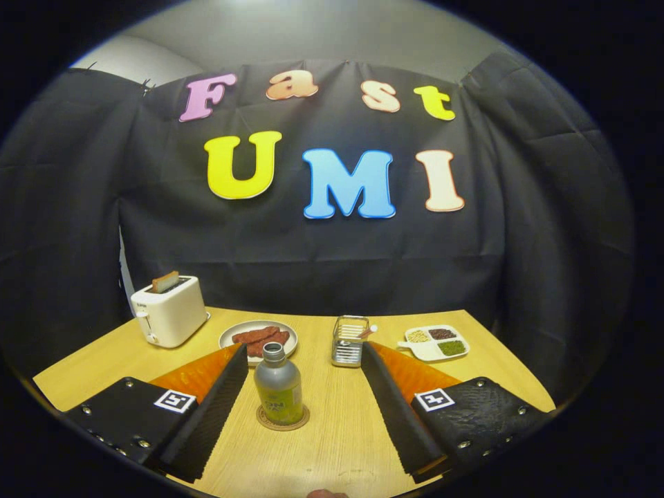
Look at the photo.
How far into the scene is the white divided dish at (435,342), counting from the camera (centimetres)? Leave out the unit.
47.1
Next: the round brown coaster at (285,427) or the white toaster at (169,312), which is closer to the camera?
round brown coaster
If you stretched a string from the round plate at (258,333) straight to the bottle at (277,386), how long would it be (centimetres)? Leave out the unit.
33.4
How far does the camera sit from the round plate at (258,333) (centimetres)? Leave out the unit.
51.6
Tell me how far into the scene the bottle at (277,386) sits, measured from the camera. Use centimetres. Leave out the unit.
21.2
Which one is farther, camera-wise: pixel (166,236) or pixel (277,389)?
pixel (166,236)
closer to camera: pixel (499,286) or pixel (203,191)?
pixel (499,286)
